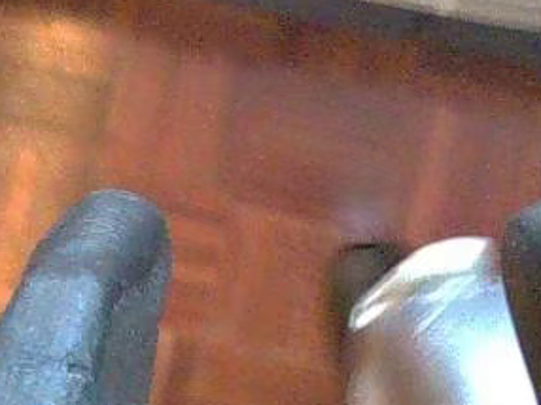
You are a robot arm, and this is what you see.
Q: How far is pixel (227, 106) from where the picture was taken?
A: 0.653 m
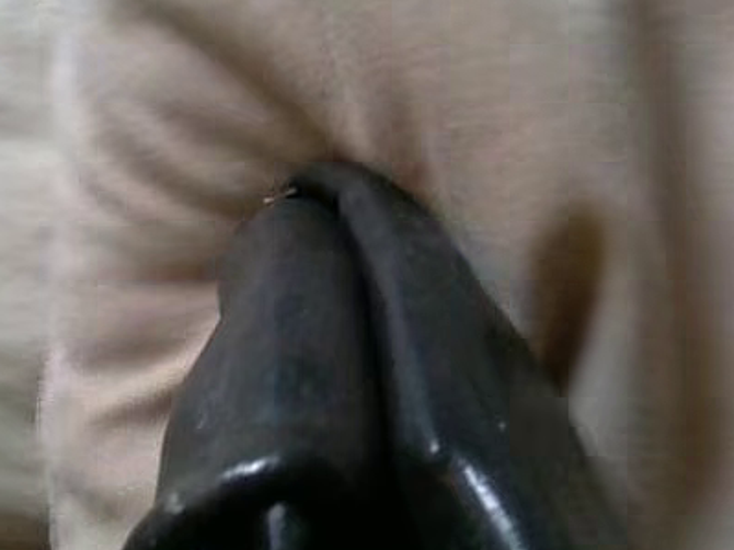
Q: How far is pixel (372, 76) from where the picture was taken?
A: 0.083 m
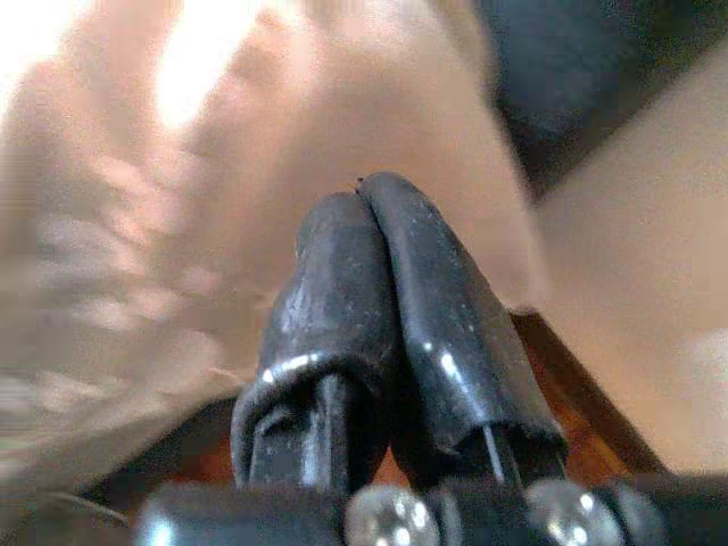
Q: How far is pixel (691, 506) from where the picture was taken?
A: 0.053 m
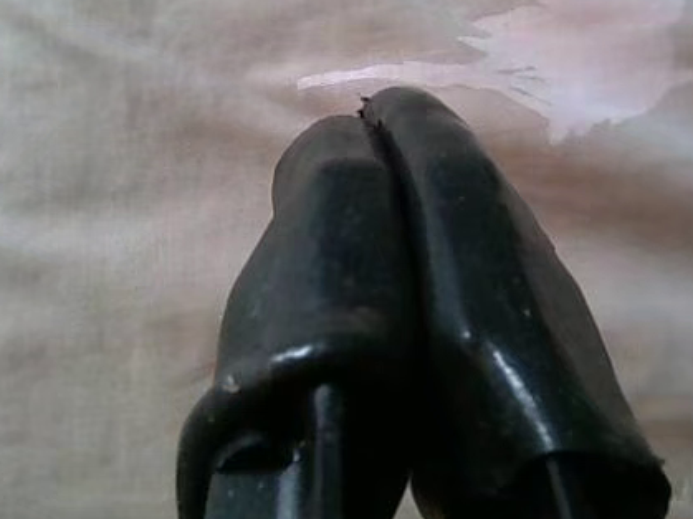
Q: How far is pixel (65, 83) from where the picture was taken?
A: 0.182 m
